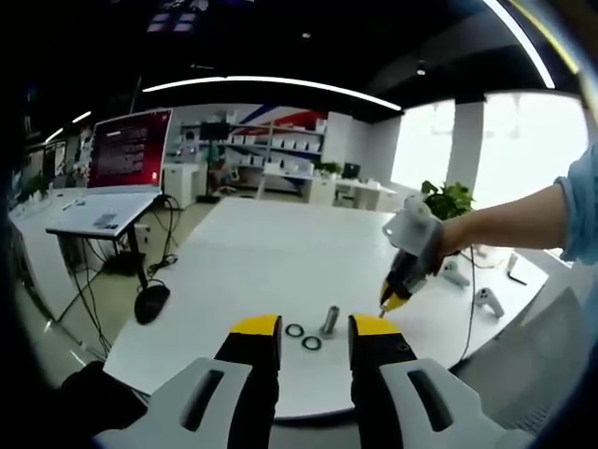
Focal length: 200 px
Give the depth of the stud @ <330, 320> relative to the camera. About 31.3 centimetres.
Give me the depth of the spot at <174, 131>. About 435.6 centimetres.
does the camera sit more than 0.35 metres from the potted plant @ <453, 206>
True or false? True.
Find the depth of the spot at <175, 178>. About 268.3 centimetres.
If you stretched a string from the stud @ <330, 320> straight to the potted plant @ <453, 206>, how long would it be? About 90.2 centimetres.
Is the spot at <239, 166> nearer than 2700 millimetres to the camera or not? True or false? False.
